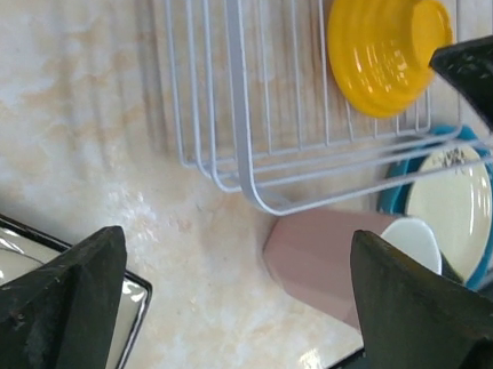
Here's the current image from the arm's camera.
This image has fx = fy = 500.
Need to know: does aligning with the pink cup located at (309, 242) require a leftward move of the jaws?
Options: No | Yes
No
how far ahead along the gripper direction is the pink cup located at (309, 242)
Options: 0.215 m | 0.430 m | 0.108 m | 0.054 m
0.108 m
